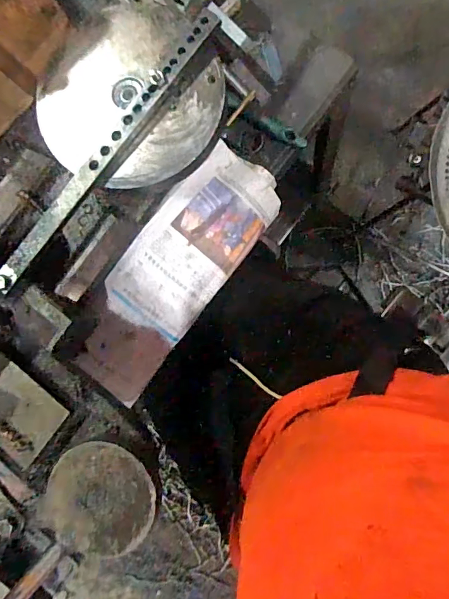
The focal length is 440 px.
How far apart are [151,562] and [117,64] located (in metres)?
1.290

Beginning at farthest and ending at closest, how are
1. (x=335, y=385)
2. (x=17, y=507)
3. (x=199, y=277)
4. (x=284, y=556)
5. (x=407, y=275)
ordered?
(x=407, y=275) > (x=199, y=277) > (x=335, y=385) > (x=17, y=507) > (x=284, y=556)

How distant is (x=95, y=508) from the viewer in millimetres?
400

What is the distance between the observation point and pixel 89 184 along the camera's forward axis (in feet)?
1.390

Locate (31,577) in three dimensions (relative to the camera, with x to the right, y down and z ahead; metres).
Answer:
(-0.172, 0.248, 0.416)

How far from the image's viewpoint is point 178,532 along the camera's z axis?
4.174 ft

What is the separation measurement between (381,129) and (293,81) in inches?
32.22

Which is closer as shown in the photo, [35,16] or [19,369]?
[19,369]

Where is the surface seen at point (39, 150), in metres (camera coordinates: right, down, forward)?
(-0.195, -0.158, 0.467)

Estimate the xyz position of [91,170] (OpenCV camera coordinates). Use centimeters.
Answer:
(-12.6, -12.5, 42.1)

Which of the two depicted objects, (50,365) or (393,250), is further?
(393,250)

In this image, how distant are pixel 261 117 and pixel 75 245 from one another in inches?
10.84

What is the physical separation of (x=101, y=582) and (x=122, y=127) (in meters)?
1.331

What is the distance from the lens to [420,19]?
138.7cm

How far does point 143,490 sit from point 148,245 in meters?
0.270

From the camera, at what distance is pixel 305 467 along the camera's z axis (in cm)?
37.7

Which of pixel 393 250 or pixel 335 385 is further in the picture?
pixel 393 250

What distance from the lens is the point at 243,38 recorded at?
19.39 inches

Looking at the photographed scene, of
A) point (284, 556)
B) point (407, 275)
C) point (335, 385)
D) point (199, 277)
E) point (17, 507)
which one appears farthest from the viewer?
point (407, 275)

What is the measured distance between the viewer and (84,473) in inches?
15.76

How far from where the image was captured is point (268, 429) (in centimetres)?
49.7

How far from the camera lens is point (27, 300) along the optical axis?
43.8 centimetres

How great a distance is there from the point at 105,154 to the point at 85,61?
0.110 m
